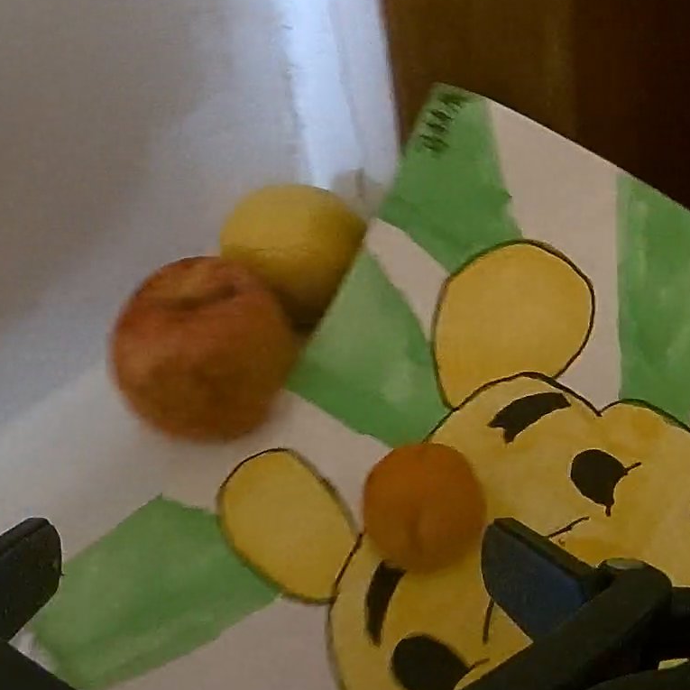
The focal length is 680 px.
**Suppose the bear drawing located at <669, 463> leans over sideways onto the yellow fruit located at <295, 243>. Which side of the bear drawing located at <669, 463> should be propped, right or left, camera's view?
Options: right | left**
left

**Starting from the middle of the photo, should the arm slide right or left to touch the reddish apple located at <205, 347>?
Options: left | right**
left

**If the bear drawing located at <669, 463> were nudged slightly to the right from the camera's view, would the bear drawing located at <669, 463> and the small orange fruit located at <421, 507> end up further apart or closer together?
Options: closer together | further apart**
further apart

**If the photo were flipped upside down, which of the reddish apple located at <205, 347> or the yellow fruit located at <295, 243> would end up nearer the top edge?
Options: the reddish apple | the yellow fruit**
the reddish apple

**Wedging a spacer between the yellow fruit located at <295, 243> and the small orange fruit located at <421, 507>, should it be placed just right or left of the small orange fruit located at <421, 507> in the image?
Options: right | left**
left

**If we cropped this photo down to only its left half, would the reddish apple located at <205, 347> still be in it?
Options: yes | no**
yes

